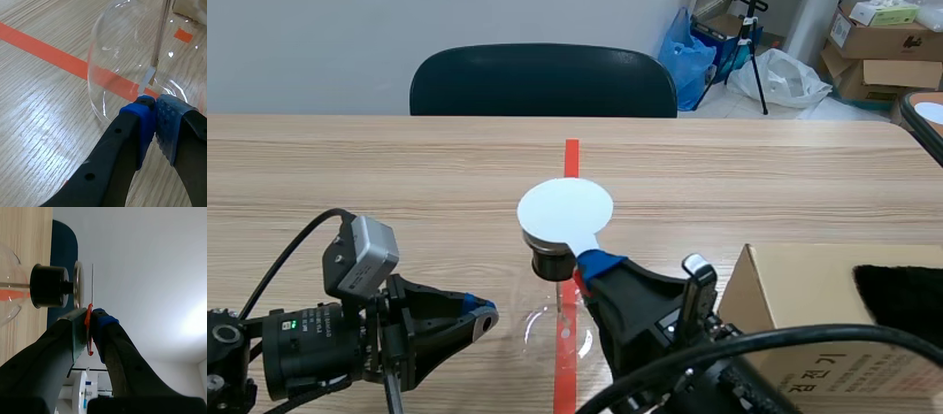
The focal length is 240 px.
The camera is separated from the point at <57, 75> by 9in.
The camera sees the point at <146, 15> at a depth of 5in.
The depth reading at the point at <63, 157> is 7in.
